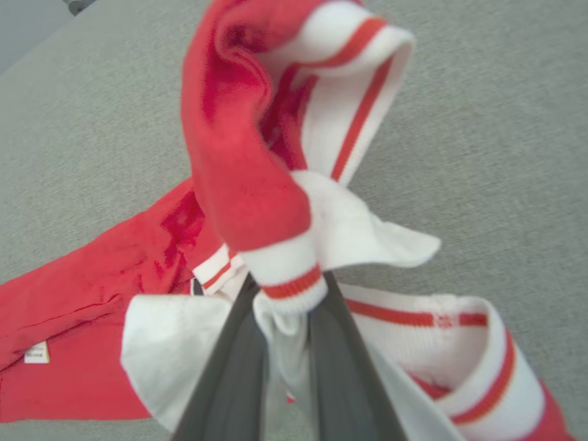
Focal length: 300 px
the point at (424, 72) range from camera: 17.8 centimeters.
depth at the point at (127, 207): 20.8 centimeters.
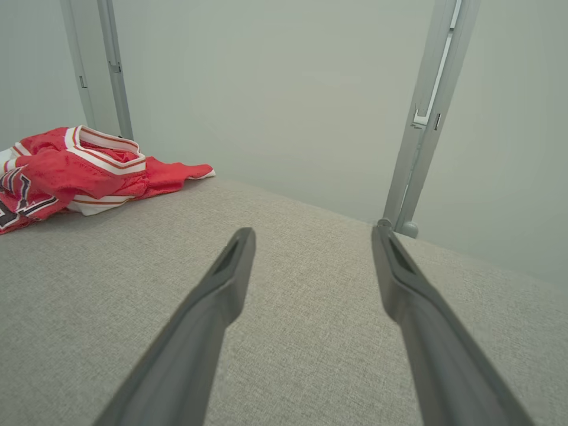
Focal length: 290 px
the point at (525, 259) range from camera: 58.9 centimeters.
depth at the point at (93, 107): 101.4 centimeters.
